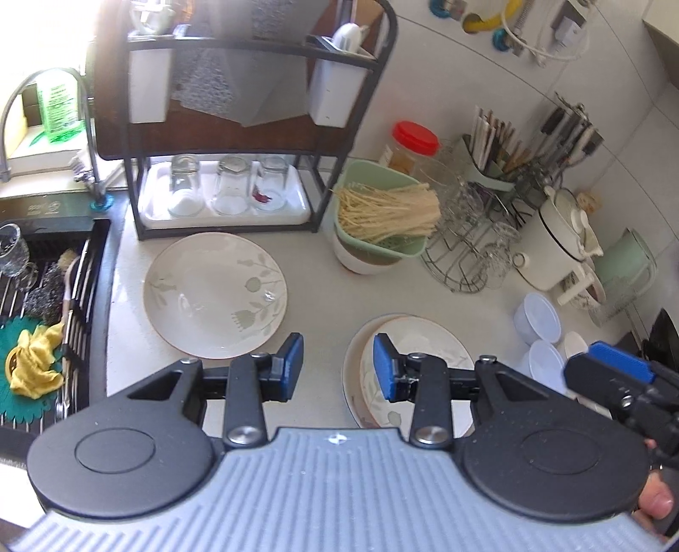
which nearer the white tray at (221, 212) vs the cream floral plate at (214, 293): cream floral plate
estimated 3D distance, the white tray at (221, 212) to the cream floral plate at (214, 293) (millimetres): 141
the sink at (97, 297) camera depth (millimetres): 331
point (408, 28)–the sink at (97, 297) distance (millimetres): 618
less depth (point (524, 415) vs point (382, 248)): point (524, 415)
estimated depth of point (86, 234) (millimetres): 379
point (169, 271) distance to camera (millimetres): 374
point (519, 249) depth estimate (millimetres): 660
